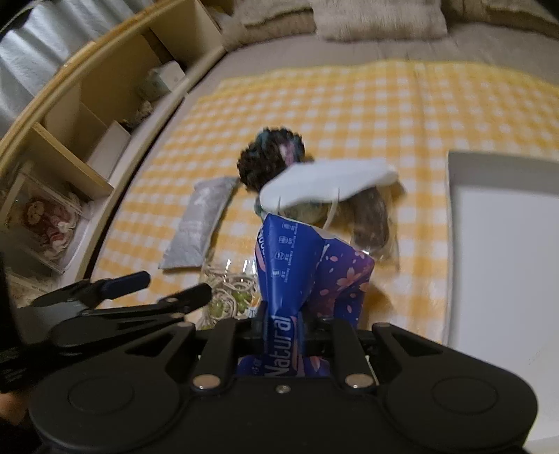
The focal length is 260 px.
<question>What's the 3D distance the spot at pixel (153, 134) to the spot at pixel (83, 104)? (Unit: inches) No need to be exact.</question>
<answer>~10in</answer>
<question>Measure how far the spot at pixel (82, 119) and the spot at pixel (244, 58) are from each other. (Unit: inches) No need to be exact.</question>
<answer>~20in</answer>
<question>distance camera the spot at pixel (153, 134)
(Unit: inches) No need to be exact.</question>
<answer>~21in</answer>
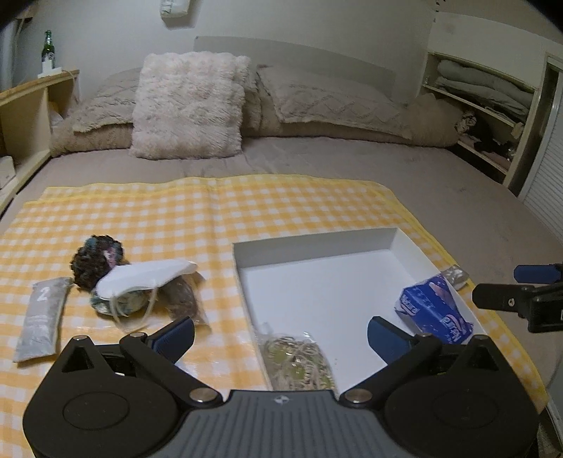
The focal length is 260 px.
<question>What's the 3D distance the spot at pixel (99, 91) to the spot at pixel (479, 117)? (Unit: inches) No need to be exact.</question>
<answer>~79in</answer>
<question>Measure how far the spot at pixel (152, 444) and the spot at pixel (472, 278) are from each other. (Unit: inches) No need to be exact.</question>
<answer>~24in</answer>
<question>distance camera the spot at pixel (99, 91)
(Unit: inches) No need to be exact.</question>
<answer>~26in</answer>
